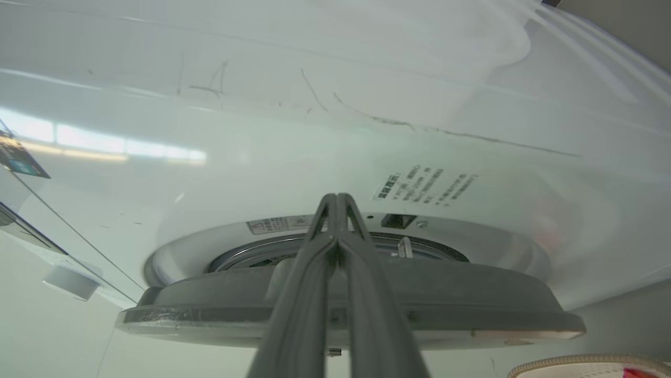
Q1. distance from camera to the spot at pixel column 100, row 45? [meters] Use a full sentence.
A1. In camera coordinates, the spot at pixel column 100, row 45 has a depth of 0.108 meters.

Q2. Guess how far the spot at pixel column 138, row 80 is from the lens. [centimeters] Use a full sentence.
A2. The estimated depth of the spot at pixel column 138, row 80 from the camera is 10.3 centimeters.

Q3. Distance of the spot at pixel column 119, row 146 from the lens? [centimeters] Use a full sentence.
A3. Along the camera's viewing axis, the spot at pixel column 119, row 146 is 12.4 centimeters out.

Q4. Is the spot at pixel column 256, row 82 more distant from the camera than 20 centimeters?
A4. No

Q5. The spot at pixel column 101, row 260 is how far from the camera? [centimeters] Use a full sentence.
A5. The distance between the lens and the spot at pixel column 101, row 260 is 23.7 centimeters.

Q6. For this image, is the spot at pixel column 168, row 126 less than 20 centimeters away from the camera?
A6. Yes

